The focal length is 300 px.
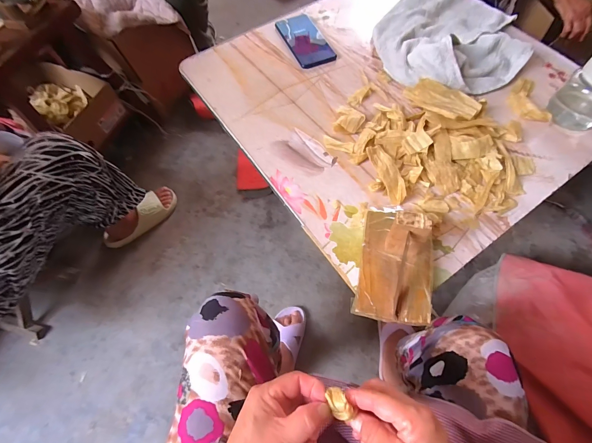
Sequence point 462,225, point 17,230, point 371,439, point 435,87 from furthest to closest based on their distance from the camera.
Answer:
point 17,230 → point 435,87 → point 462,225 → point 371,439

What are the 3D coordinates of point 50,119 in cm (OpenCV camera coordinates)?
(-73.4, -30.6, 92.8)

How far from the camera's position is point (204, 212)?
0.985 meters

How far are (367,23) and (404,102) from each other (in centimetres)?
21.5

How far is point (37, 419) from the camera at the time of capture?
0.757 m

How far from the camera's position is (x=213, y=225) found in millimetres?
962

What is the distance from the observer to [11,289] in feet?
2.110

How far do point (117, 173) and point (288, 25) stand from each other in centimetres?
51.1

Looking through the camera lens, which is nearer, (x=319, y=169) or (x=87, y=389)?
(x=319, y=169)

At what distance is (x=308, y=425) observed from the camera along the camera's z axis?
0.844 feet

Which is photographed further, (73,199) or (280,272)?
(280,272)

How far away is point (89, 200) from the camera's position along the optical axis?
2.189 feet

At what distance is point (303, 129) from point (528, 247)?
2.456 feet

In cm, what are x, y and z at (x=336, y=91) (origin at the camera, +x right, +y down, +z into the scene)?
(7.2, -23.1, 54.0)

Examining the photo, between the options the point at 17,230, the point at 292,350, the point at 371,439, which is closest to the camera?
the point at 371,439

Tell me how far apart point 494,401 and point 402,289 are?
0.155m

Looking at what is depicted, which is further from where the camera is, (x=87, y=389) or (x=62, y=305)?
(x=62, y=305)

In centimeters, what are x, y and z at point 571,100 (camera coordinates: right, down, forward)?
(42.6, -18.8, 46.3)

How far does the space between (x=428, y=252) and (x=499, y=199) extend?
145 millimetres

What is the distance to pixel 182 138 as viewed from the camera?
1.126 meters

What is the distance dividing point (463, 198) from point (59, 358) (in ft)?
3.391

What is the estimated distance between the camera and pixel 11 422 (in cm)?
76.1

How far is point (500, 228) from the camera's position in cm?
41.4
